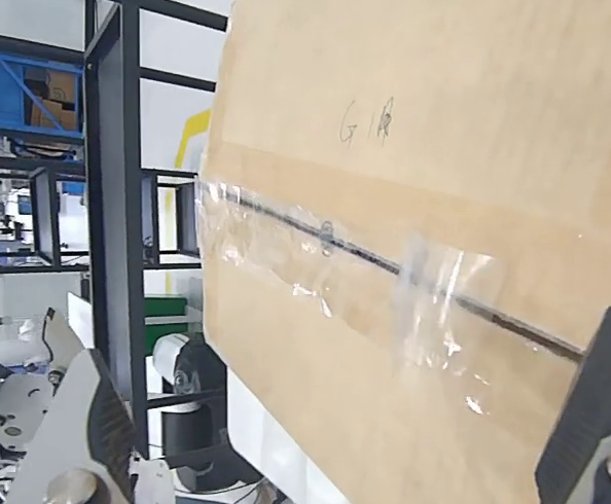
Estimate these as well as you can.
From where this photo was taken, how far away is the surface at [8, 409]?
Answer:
roughly 38.5 cm
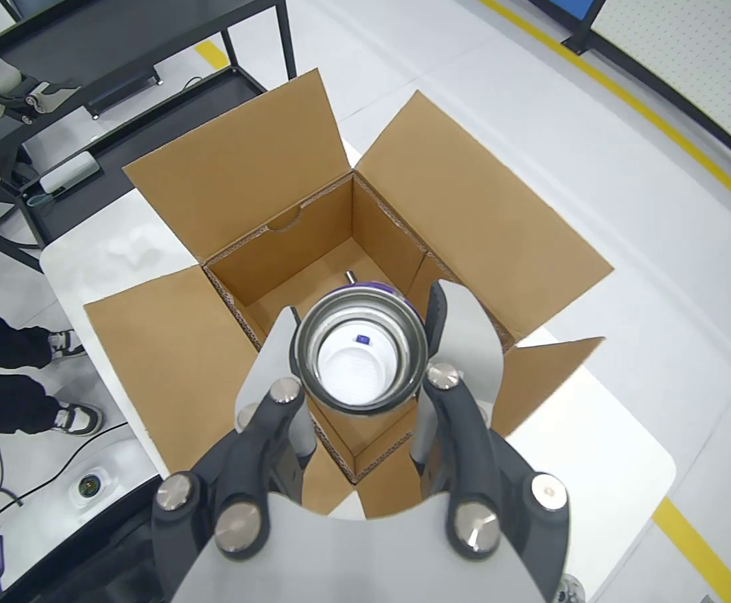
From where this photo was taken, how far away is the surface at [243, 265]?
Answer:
roughly 43.0 cm
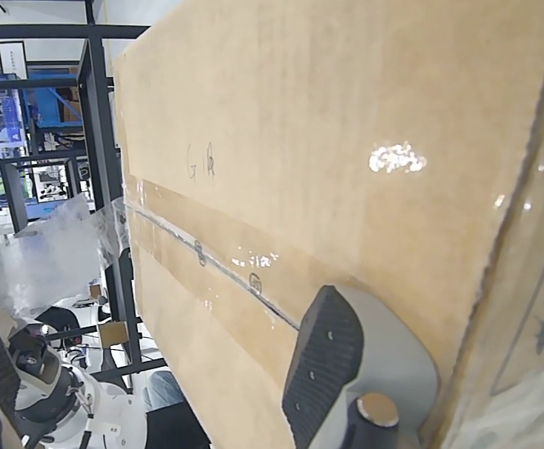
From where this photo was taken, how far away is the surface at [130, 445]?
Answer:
roughly 34.5 cm
